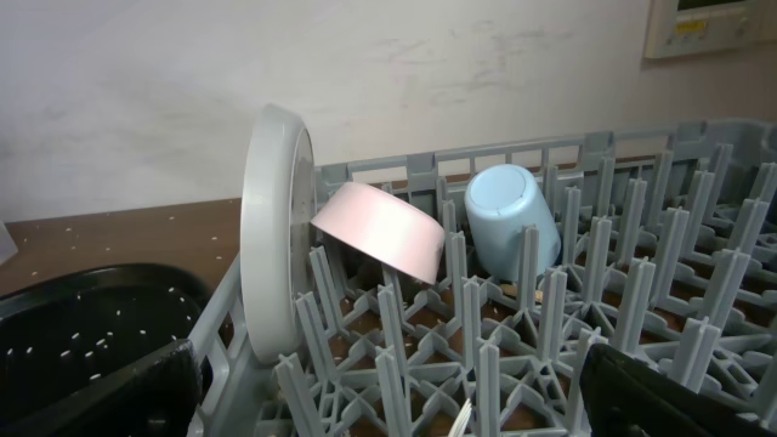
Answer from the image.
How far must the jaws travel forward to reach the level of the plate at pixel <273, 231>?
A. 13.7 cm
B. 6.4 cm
A
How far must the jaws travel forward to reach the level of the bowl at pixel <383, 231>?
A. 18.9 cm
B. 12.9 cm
A
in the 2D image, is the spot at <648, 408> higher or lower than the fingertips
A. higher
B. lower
B
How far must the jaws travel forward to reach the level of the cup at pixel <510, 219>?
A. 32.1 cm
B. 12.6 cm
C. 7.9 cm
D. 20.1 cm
D
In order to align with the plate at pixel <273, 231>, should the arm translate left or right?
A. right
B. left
B
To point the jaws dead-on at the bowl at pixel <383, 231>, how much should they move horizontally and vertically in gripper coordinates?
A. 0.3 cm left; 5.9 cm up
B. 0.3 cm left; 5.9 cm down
B
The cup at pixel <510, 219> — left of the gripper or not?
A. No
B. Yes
A
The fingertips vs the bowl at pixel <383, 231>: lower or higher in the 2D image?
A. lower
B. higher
A
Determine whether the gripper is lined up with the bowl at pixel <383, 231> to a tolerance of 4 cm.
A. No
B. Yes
A
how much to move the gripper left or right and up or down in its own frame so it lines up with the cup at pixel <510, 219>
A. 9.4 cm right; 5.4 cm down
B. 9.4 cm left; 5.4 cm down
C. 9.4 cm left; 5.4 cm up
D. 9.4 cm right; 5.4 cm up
A
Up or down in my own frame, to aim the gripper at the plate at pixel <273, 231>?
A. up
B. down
B
